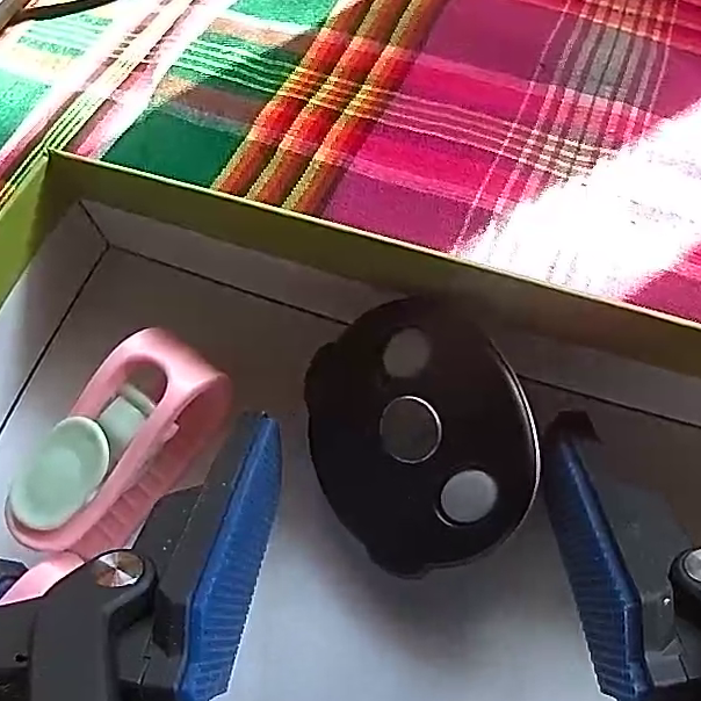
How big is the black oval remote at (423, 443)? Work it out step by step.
Actual span ≈ 4.4 cm
Endpoints: (373, 310), (467, 560)
Apparent span = √((467 - 373)² + (560 - 310)²) = 267 px
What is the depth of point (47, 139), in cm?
18.3
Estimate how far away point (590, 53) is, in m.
0.186
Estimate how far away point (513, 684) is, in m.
0.106
